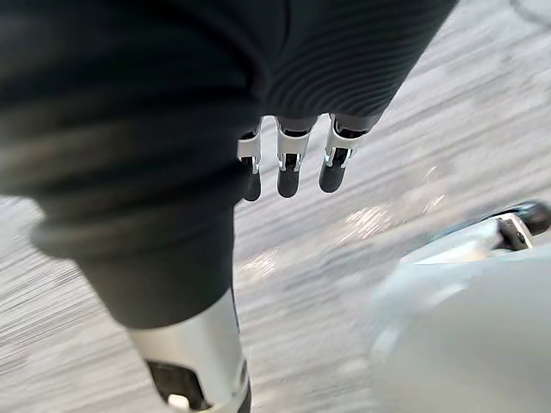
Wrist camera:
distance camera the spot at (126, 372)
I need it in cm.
It's about 66.0 centimeters away.
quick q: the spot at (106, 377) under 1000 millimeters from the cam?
Yes.
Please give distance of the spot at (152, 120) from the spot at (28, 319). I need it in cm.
Roughly 111.5 centimeters.
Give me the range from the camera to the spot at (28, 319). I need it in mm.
The camera is 808 millimeters from the spot at (28, 319).
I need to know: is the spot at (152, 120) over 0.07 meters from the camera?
No.
